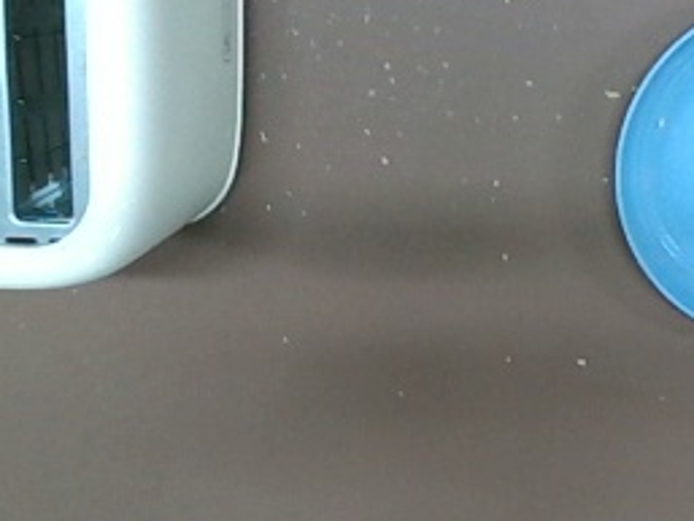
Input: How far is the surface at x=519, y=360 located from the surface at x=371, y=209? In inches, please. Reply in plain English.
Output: Taking depth into account, the surface at x=519, y=360 and the surface at x=371, y=209 are 5.0 inches apart.
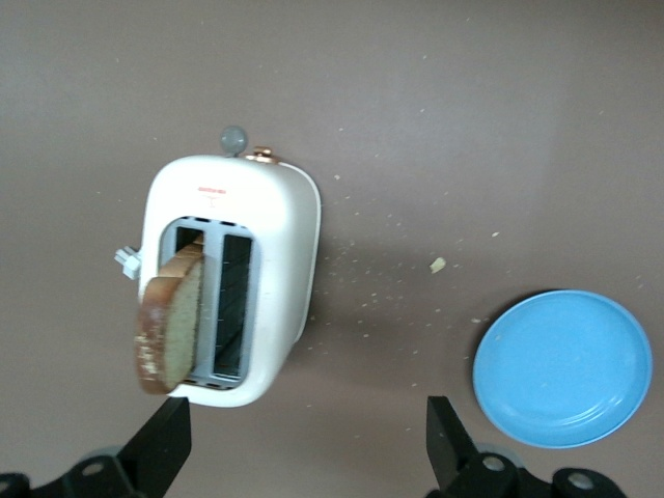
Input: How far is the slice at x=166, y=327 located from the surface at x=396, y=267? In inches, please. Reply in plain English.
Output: Taking depth into account, the slice at x=166, y=327 and the surface at x=396, y=267 are 11.1 inches apart.
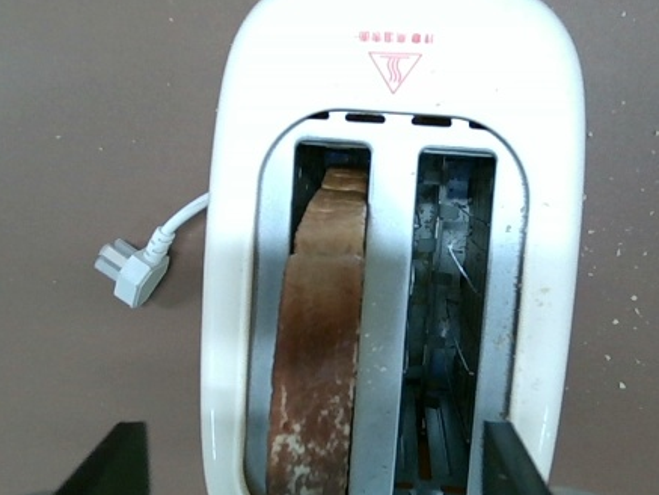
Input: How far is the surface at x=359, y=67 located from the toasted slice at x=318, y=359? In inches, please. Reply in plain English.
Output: Taking depth into account, the surface at x=359, y=67 and the toasted slice at x=318, y=359 are 4.0 inches apart.
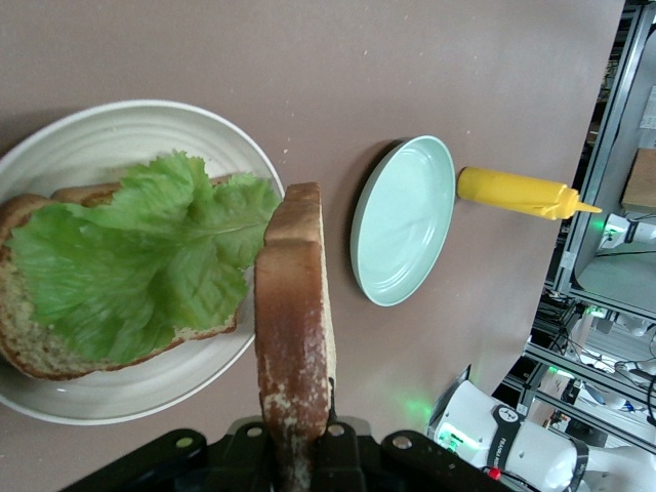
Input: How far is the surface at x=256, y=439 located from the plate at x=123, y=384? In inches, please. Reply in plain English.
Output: Taking depth into account, the surface at x=256, y=439 and the plate at x=123, y=384 are 7.7 inches apart.
